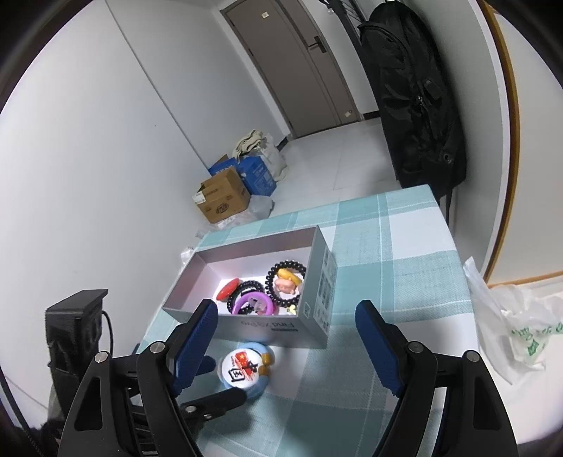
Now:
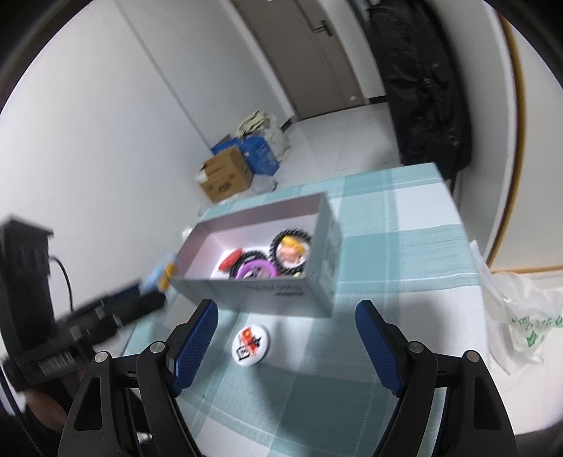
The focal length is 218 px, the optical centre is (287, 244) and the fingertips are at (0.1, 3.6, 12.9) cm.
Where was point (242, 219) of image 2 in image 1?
[238, 251]
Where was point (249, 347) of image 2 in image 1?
[244, 371]
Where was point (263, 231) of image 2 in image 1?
[259, 262]
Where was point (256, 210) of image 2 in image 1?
[251, 242]
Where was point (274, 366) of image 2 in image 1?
[272, 394]
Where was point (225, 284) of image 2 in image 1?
[222, 318]
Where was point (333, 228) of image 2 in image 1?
[328, 259]
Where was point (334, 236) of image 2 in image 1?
[328, 267]
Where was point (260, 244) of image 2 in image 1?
[257, 274]
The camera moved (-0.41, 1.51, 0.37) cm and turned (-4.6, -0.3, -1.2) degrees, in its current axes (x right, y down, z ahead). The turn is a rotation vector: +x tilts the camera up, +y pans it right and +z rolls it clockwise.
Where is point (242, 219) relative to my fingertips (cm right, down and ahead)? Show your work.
In image 1: (238, 251)
Lens distortion: small
With the camera's turn undone = (238, 251) rotated by (4.6, 0.3, 1.2) degrees = (239, 232)
Shift in y = 232 - 219 = 13 px
Pixels from centre = 232 - 244 = -12 px
Depth = (focal length * move down - pixels from centre * move ahead) / shift = (218 * 1.51 - (-12) * 0.37) / 13 = (329.18 - (-4.44)) / 13 = 333.62 / 13 = 25.7 cm
Right of the camera = (x - centre x) * depth / focal length = (242 - 287) * 25.7 / 218 = -5.3 cm
Down from the camera = (y - centre y) * depth / focal length = (219 - 244) * 25.7 / 218 = -2.9 cm
Offset = (right, down, depth) - fingertips = (-5.3, -2.9, 25.7) - (0.1, 3.6, 12.9) = (-5.4, -6.5, 12.8) cm
Would closing now pinch that exact spot? no
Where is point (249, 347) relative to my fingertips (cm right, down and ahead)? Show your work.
In image 1: (244, 371)
Lens distortion: too large to triangulate
Estimated depth: about 17.7 cm
Right of the camera: about -3.4 cm
Down from the camera: about 9.2 cm
Offset = (right, down, depth) - fingertips = (-3.4, 9.2, 17.7) - (0.1, 3.6, 12.9) = (-3.5, 5.6, 4.8) cm
Would closing now pinch that exact spot? no
